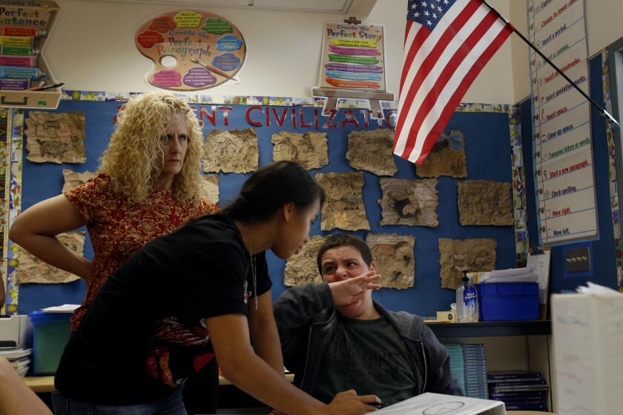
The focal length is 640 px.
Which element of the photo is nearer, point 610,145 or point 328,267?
point 328,267

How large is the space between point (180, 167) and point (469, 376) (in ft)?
7.47

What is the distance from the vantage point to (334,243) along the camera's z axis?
8.21 ft

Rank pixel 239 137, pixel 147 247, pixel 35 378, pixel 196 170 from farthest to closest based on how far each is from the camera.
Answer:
pixel 239 137 → pixel 35 378 → pixel 196 170 → pixel 147 247

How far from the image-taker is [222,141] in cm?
388

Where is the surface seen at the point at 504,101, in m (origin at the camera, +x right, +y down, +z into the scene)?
(1.27, -0.70, 4.19)

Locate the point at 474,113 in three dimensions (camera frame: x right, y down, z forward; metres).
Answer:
(1.07, -0.62, 4.16)

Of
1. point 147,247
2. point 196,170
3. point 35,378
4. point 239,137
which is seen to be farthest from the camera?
point 239,137

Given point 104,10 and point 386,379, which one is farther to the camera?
point 104,10

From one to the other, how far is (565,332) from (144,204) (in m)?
1.68

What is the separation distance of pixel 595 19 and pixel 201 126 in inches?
88.5

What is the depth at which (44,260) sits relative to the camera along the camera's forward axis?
7.28 feet

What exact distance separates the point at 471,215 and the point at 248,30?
6.04ft

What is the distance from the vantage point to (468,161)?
4.10m

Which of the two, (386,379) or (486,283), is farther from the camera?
(486,283)

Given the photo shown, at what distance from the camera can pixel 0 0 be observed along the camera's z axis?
3801mm

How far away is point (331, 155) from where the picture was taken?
3.98 m

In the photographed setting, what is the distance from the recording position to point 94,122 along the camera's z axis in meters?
3.78

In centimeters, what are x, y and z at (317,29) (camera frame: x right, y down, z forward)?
(4, -116, 413)

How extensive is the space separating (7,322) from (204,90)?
5.65ft

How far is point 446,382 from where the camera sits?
89.4 inches

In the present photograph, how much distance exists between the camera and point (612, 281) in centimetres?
313

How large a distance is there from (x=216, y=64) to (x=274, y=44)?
15.7 inches
